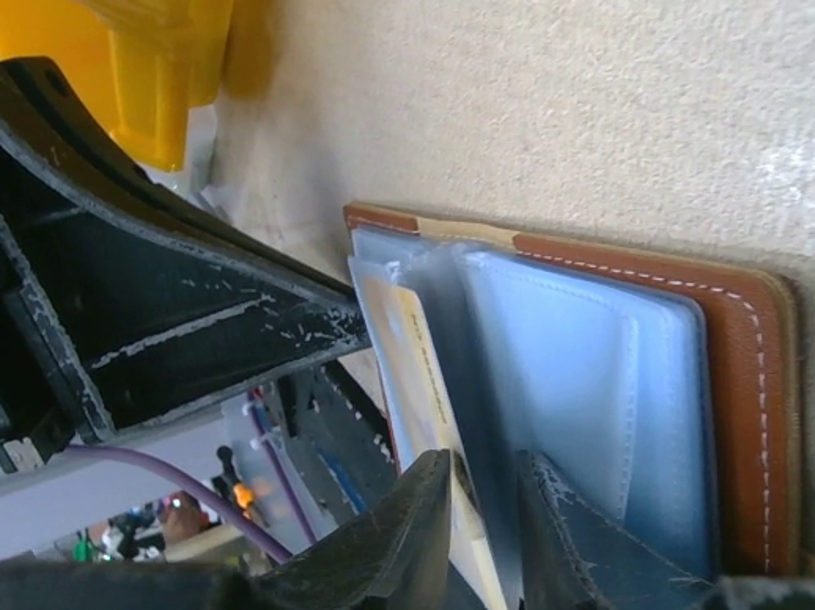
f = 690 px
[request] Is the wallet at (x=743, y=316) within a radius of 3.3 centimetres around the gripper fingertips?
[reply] nope
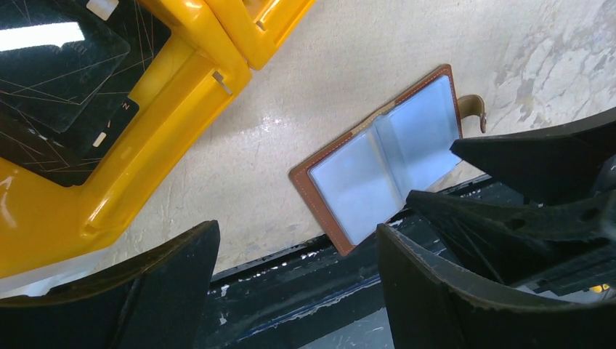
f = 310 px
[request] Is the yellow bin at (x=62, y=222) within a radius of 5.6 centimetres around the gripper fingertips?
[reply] nope
